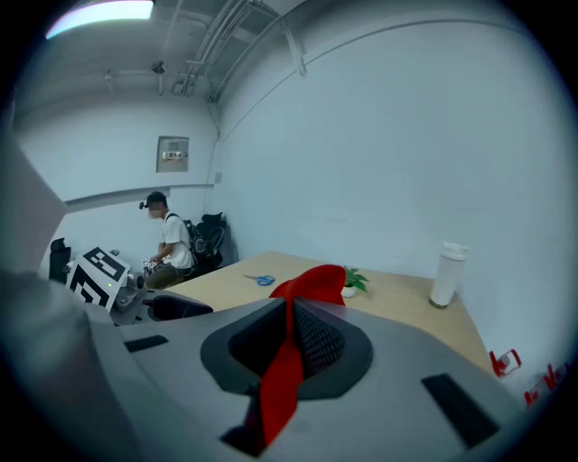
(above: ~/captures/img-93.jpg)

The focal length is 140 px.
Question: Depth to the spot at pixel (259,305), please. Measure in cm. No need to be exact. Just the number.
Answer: 9

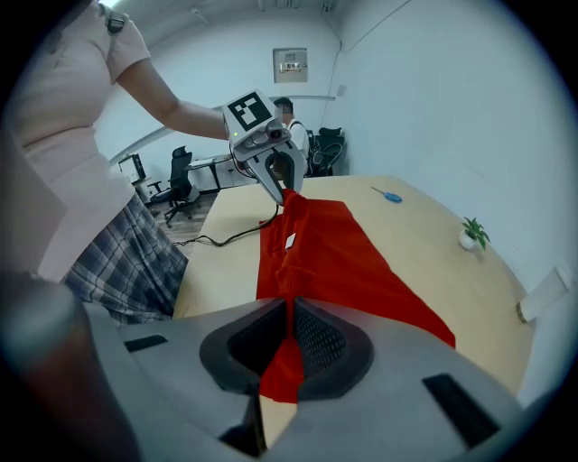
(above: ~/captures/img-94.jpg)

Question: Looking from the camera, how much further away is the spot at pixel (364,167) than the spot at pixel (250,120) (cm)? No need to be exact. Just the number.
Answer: 115

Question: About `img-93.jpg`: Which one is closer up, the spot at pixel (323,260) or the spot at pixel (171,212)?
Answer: spot at pixel (323,260)

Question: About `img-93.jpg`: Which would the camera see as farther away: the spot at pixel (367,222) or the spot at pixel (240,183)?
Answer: spot at pixel (240,183)

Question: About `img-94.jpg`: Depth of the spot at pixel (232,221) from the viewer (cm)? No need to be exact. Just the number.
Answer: 39

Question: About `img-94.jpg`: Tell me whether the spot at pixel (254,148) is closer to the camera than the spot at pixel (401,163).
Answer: Yep

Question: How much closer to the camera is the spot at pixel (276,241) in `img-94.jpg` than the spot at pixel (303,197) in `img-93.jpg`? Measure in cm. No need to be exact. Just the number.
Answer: 56

